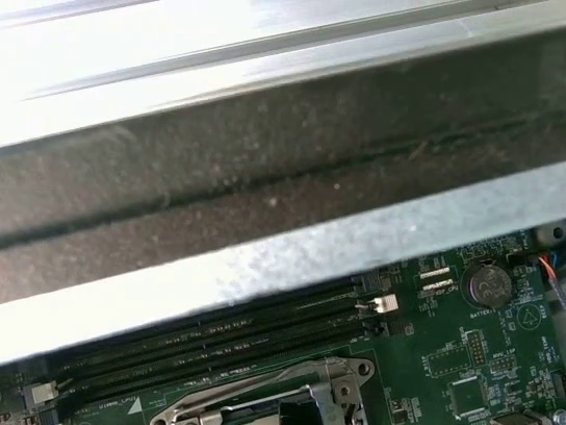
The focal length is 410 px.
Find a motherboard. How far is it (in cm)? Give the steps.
Location: (433, 349)
Endpoints: (8, 366), (563, 366)
Size in pixels = 563 - 8 = 555 px
True size: about 25.3 cm
Distance from the camera = focal length * true size / size in pixels = 410 * 25.3 / 555 = 18.7 cm
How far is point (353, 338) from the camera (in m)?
0.184
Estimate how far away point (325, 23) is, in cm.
21.4
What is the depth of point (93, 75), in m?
0.204
